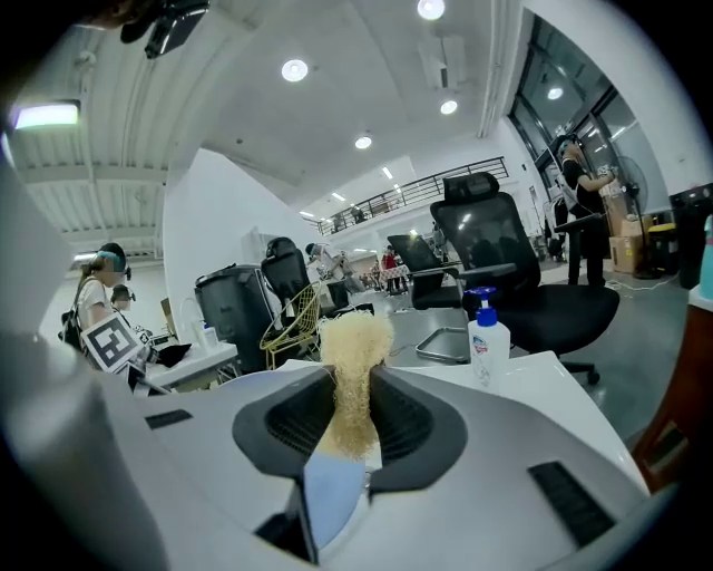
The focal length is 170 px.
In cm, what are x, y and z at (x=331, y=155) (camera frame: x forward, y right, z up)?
(534.9, -89.8, 477.3)

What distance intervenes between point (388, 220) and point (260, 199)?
13.498ft

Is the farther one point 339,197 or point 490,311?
point 339,197

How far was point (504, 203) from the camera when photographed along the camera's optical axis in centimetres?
69.2

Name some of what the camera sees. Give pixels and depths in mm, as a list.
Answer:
- sponge (353, 357): 102 mm

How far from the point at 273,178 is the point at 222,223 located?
5.118 m

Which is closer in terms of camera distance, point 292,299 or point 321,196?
point 292,299

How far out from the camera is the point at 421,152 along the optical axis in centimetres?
473.7

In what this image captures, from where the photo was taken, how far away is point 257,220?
9.462 feet

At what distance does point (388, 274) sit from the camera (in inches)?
174.01

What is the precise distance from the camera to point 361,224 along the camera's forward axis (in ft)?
19.842

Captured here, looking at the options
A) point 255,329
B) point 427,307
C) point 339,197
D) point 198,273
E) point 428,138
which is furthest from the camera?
point 339,197

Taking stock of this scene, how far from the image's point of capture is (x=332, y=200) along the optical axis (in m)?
6.827

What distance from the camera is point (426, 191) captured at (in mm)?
5106

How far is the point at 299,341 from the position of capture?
2.952 ft

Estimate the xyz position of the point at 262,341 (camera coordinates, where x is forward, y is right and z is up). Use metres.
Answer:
(0.927, -0.571, -0.355)

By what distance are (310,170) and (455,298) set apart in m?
7.310

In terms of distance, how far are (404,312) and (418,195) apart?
445.4cm
